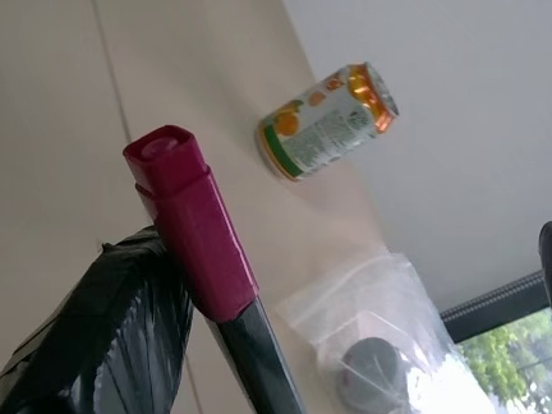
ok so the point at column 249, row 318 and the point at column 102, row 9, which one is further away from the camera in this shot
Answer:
point at column 102, row 9
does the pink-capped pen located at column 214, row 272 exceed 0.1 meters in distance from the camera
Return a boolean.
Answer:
False
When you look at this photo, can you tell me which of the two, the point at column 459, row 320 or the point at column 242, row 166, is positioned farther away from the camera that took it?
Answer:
point at column 459, row 320
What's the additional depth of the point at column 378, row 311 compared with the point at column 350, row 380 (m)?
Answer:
0.062
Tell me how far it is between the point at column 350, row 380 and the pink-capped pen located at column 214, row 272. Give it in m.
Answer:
0.247
